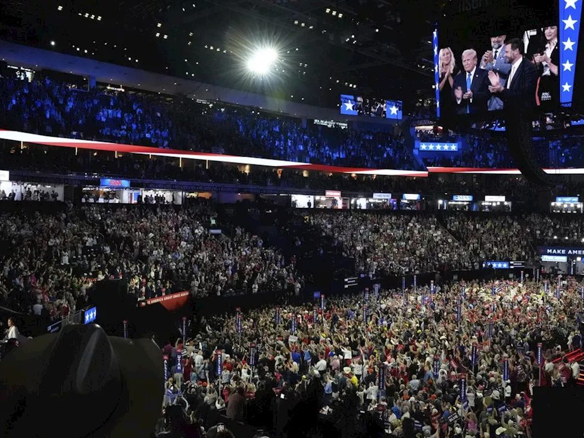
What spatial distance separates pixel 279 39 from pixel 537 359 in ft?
67.6

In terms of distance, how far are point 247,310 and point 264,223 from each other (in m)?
10.7

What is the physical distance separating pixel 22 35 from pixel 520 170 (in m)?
23.1

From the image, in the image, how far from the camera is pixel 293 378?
10.8 m

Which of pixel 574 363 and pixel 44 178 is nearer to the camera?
pixel 574 363

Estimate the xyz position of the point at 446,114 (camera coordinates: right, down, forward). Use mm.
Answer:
(3648, -2452, 12416)

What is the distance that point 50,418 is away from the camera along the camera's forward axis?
171 cm

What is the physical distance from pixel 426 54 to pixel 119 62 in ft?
54.8

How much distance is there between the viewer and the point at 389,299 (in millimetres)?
26163

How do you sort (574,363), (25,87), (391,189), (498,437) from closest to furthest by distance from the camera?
(498,437) → (574,363) → (25,87) → (391,189)

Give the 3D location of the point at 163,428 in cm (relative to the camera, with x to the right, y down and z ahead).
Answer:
(-144, 236, 606)

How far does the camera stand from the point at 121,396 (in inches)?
76.4

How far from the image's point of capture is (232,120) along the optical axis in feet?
113

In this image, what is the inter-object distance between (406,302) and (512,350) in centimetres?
857

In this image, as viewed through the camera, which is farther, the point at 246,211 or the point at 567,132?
the point at 246,211

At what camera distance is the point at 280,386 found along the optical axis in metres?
10.3

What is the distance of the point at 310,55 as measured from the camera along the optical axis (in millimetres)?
31638

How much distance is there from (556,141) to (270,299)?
31.3 metres

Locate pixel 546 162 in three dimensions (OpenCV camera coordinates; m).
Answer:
(21.43, -4.71, 44.06)

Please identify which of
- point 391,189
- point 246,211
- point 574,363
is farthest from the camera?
point 391,189

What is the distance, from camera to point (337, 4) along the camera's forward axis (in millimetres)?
22645

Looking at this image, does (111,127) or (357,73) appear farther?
(357,73)

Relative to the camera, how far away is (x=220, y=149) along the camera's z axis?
3234 centimetres
